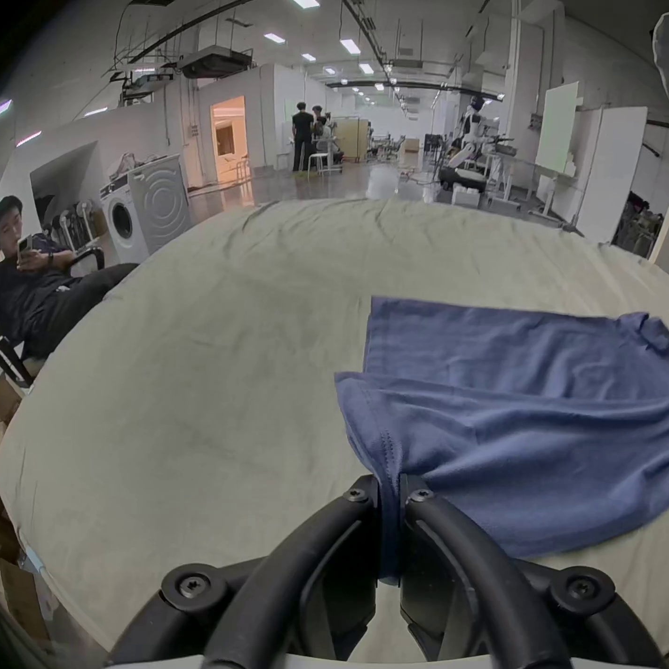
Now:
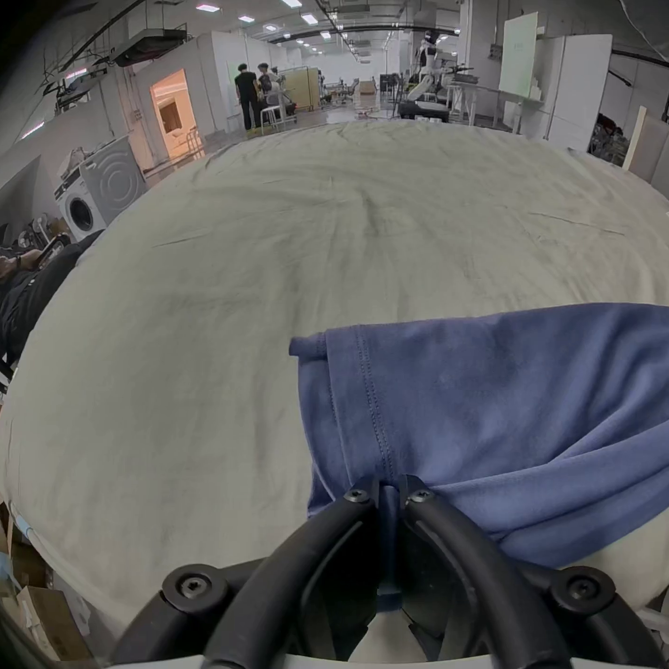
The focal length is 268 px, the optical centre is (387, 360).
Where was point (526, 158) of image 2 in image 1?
[556, 270]
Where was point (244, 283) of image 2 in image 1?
[265, 439]
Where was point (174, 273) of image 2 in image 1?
[198, 389]
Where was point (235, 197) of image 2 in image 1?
[264, 298]
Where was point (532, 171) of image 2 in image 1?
[561, 292]
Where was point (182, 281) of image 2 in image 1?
[205, 406]
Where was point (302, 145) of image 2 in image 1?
[338, 230]
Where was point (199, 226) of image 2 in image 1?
[225, 329]
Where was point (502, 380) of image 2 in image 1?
hidden
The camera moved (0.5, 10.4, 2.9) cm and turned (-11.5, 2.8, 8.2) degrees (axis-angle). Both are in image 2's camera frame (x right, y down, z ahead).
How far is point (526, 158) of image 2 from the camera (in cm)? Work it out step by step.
Same point in image 1: (556, 270)
Lens distortion: too large to triangulate
Estimated depth ≈ 43.6 cm
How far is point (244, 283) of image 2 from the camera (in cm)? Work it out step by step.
Same point in image 1: (265, 439)
Lens distortion: too large to triangulate
Estimated depth ≈ 19.2 cm
